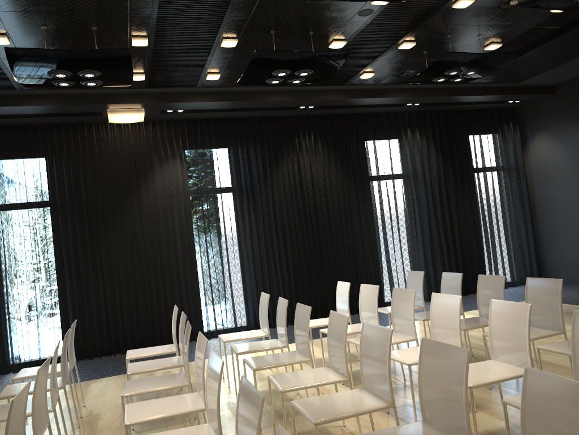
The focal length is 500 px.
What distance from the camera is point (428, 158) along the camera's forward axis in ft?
29.9

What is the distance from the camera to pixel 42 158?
7235 mm

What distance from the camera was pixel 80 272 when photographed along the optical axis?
24.1ft

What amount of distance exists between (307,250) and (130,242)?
9.17 ft

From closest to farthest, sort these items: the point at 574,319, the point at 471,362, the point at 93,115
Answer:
the point at 574,319
the point at 471,362
the point at 93,115

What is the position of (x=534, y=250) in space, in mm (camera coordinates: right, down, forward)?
(4730, 638, 9676)

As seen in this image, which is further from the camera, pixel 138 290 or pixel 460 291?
pixel 138 290

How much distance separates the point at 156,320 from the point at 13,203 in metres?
2.61

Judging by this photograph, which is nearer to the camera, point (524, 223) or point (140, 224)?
point (140, 224)

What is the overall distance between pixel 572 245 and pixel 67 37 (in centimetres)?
881

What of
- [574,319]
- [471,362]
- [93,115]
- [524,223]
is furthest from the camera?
[524,223]

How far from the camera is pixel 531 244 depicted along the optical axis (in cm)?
974

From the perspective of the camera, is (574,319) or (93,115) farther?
(93,115)

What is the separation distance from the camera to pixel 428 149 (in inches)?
365

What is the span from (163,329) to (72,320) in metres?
1.27

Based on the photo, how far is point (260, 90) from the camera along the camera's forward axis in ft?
24.6

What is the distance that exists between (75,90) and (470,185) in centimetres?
690

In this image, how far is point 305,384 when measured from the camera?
334 cm

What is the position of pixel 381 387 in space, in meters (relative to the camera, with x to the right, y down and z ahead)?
(0.54, 0.99, 2.93)

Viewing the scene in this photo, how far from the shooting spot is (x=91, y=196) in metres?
7.33

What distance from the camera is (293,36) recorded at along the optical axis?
5.61 metres

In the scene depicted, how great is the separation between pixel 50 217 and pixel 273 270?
134 inches

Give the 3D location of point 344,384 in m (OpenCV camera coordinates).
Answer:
(0.52, 1.59, 4.79)
